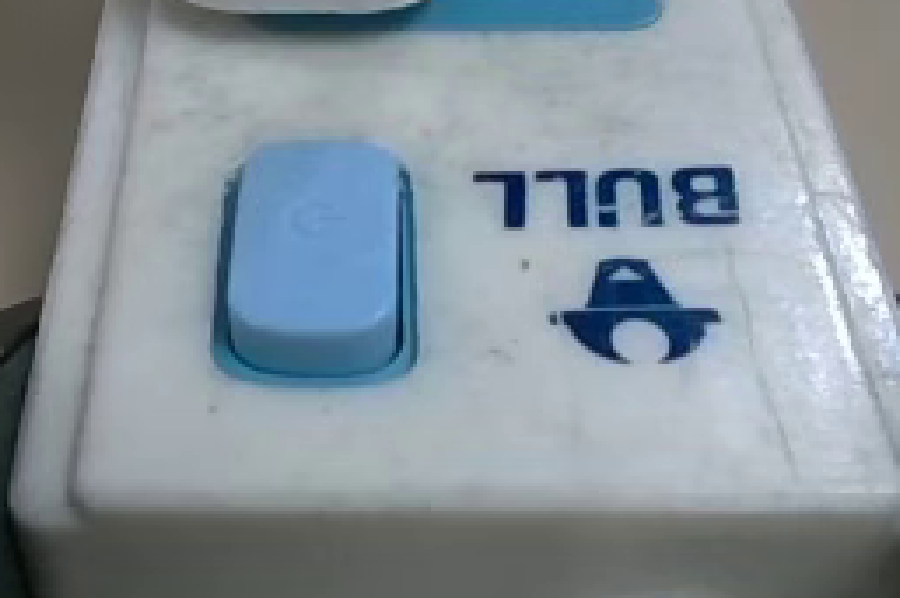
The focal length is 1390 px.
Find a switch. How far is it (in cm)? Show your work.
Pixel: (309, 267)
Opposite edges: (229, 260), (407, 260)
Size in the image = 407 - 229 = 178 px
True size: about 1.1 cm
Depth = focal length * true size / size in the image = 1390 * 1.1 / 178 = 8.6 cm
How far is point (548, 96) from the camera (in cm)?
10.3
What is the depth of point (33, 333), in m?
0.095
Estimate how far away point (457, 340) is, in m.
0.088
